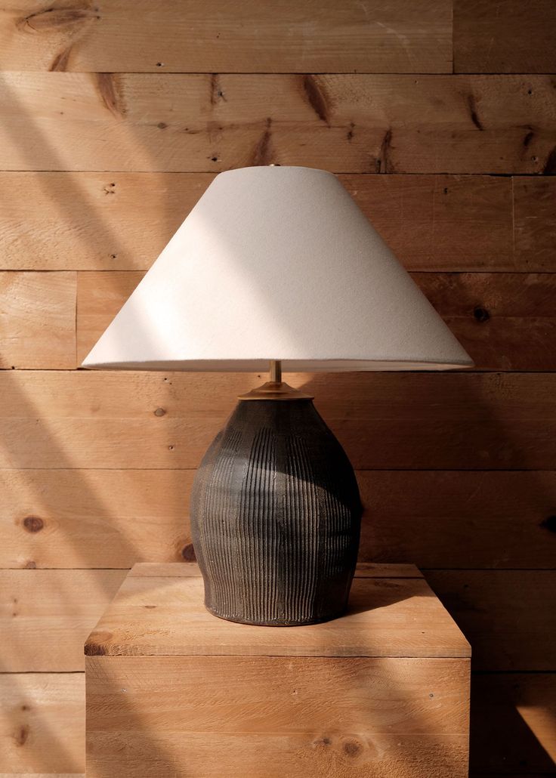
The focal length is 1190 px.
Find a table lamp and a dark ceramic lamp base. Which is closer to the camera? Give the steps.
Table lamp: pixel (279, 318), depth: about 138.8 cm
Dark ceramic lamp base: pixel (276, 517), depth: about 153.0 cm
Depths: 138.8 < 153.0
Closer to the camera: table lamp
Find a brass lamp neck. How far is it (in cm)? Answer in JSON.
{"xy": [275, 387], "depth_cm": 163.1}
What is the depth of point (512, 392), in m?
1.925
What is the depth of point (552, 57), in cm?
191.8
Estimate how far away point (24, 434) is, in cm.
191.8
